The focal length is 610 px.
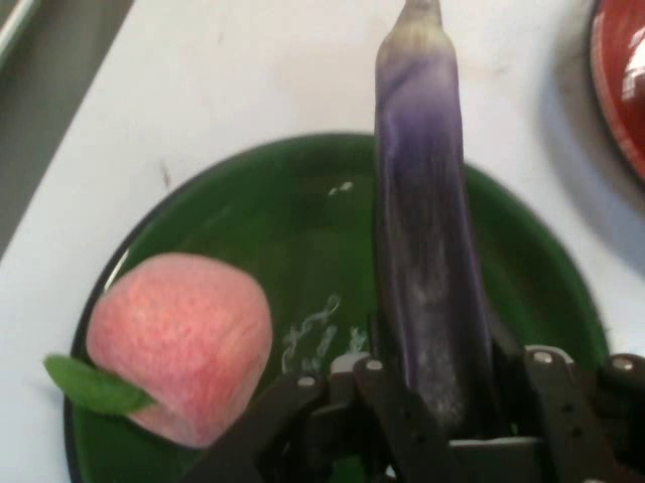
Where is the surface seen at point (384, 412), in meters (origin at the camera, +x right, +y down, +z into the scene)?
(0.011, 0.032, 0.113)

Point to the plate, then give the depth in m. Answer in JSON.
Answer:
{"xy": [293, 222], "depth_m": 0.305}

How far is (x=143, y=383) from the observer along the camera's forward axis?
0.223 meters

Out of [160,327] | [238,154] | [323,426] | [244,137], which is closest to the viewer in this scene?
[323,426]

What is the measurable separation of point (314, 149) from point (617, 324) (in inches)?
6.50

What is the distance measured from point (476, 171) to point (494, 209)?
0.020m

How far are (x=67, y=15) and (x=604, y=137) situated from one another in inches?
12.51

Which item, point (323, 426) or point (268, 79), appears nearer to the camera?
point (323, 426)

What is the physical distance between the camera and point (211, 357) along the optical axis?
0.223 metres

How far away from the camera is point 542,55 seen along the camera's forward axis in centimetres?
35.0

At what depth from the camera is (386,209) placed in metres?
0.183

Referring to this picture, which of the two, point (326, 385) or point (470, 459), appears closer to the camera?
point (470, 459)

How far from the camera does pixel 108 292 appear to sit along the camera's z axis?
0.235 metres

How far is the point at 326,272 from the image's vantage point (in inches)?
11.71

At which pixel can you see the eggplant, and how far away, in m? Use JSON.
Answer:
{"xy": [428, 262], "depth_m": 0.173}

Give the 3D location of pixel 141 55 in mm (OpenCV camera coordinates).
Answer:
(-106, -108, 357)

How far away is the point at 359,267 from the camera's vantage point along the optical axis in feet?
0.976

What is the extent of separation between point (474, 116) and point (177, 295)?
0.638 ft

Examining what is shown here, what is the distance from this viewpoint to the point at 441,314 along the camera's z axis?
16.6cm
